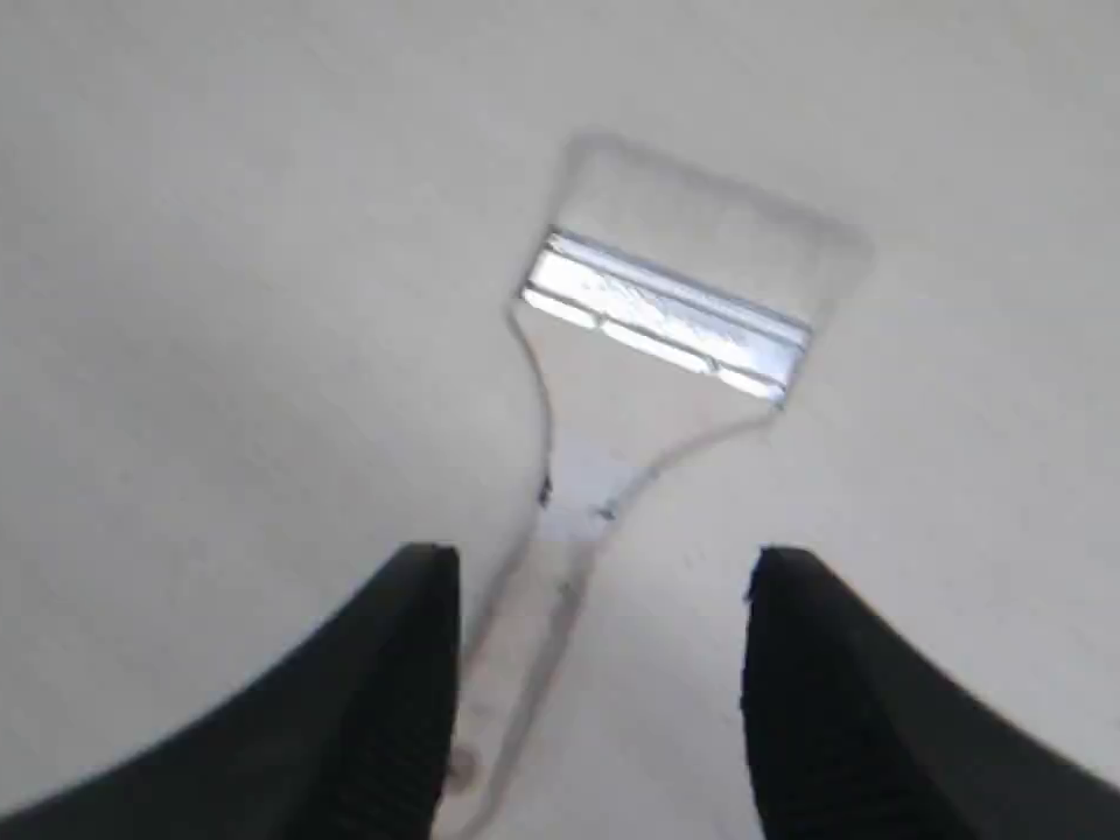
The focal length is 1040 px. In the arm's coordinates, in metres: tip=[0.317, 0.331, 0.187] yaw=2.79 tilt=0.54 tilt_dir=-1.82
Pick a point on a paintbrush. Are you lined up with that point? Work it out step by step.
Paintbrush: at (669, 315)
Spot straight below the gripper: (625, 588)
Error right in the picture ≈ 0.013 m
Error up in the picture ≈ 0.089 m
Picture right, in the arm's axes = (cos(yaw), sin(yaw)) = (cos(2.79), sin(2.79)) = (-0.939, 0.344)
Picture up, in the arm's axes = (-sin(yaw), cos(yaw)) = (-0.344, -0.939)
Move = error right × picture right + error up × picture up = 0.013 × (-0.939, 0.344) + 0.089 × (-0.344, -0.939) = (-0.043, -0.079) m
New position = tip + move = (0.317, 0.331) + (-0.043, -0.079) = (0.274, 0.252) m
Length of the move = √((-0.043)² + (-0.079)²) = 0.090 m
Lined up (within 0.02 m)? 0.090 ≥ 0.02, so no
